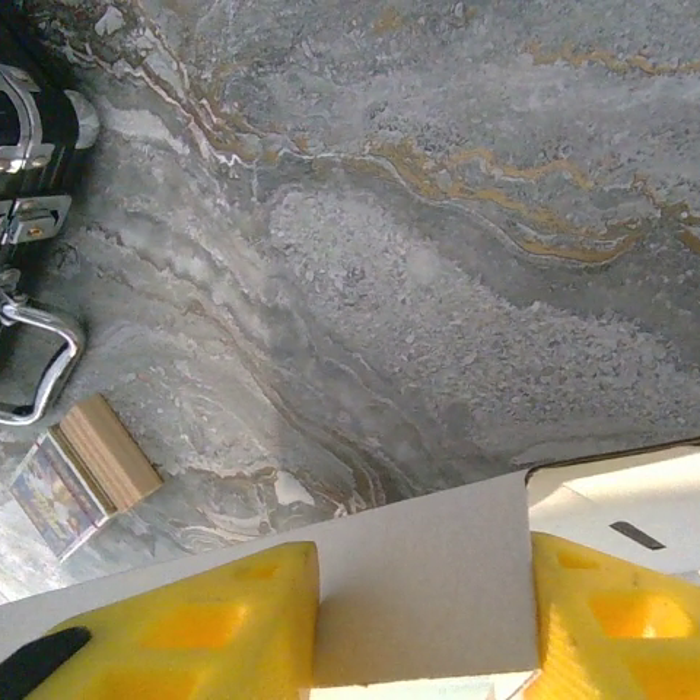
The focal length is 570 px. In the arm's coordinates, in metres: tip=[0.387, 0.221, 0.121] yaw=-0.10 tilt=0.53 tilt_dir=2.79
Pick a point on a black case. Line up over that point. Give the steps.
Black case: at (19, 131)
Going straight down, the gripper lands at: (415, 566)
Gap right in the image ~ -0.190 m
Gap up in the image ~ 0.078 m
Image right, in the arm's axes = (cos(yaw), sin(yaw)) = (cos(-0.10), sin(-0.10)) = (0.995, -0.100)
Image up, in the arm's axes = (-sin(yaw), cos(yaw)) = (0.100, 0.995)
Move = gap right * image right + gap up * image up = -0.190 * (0.995, -0.100) + 0.078 * (0.100, 0.995) = (-0.181, 0.097) m
New position = tip + move = (0.387, 0.221) + (-0.181, 0.097) = (0.206, 0.318) m
Length of the move = sqrt((-0.181)**2 + 0.097**2) = 0.205 m
Lined up to begin with (within 0.02 m)? 0.205 >= 0.02, so no
